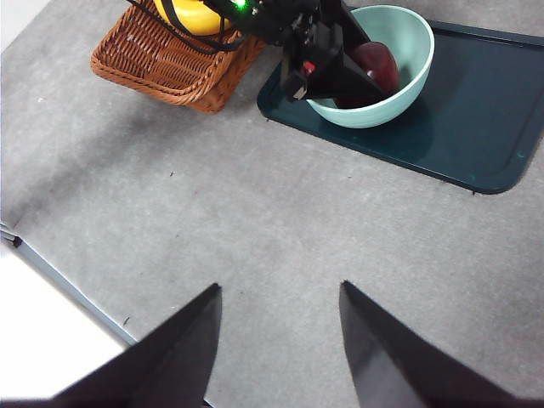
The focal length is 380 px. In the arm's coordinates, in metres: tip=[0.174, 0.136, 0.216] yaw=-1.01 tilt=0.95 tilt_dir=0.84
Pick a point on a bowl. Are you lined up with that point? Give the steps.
Bowl: pixel (408, 35)
Spot straight below the gripper: (372, 369)
Gap right in the image ≈ 0.071 m
Gap up in the image ≈ 0.267 m
Image right, in the arm's axes = (cos(yaw), sin(yaw)) = (cos(-1.01), sin(-1.01)) = (0.532, -0.847)
Image up, in the arm's axes = (-sin(yaw), cos(yaw)) = (0.847, 0.532)
Move = gap right · image right + gap up · image up = 0.071 · (0.532, -0.847) + 0.267 · (0.847, 0.532) = (0.264, 0.082) m
New position = tip + move = (0.174, 0.136) + (0.264, 0.082) = (0.438, 0.218) m
Distance to move = √(0.264² + 0.082²) = 0.276 m
Lined up (within 0.02 m)? 0.276 ≥ 0.02, so no
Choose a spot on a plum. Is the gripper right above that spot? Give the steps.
Plum: pixel (378, 64)
Spot straight below the gripper: (372, 369)
Gap right in the image ≈ 0.042 m
Gap up in the image ≈ 0.226 m
Image right, in the arm's axes = (cos(yaw), sin(yaw)) = (cos(-1.01), sin(-1.01)) = (0.532, -0.847)
Image up, in the arm's axes = (-sin(yaw), cos(yaw)) = (0.847, 0.532)
Move = gap right · image right + gap up · image up = 0.042 · (0.532, -0.847) + 0.226 · (0.847, 0.532) = (0.214, 0.085) m
New position = tip + move = (0.174, 0.136) + (0.214, 0.085) = (0.388, 0.221) m
Distance to move = √(0.214² + 0.085²) = 0.230 m
Lined up (within 0.02 m)? 0.230 ≥ 0.02, so no
